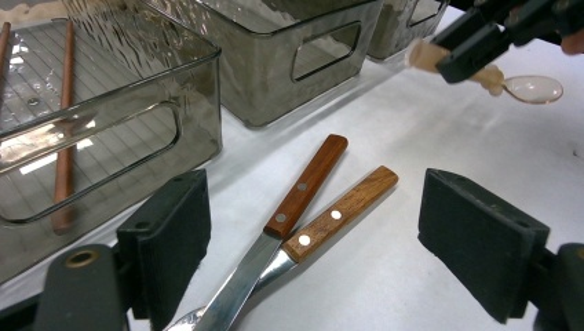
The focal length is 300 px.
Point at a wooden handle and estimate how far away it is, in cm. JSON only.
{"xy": [291, 210], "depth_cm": 17.2}
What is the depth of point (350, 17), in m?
0.231
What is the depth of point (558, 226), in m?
0.205
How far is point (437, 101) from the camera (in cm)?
29.4
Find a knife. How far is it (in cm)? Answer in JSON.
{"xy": [218, 317], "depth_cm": 13.5}
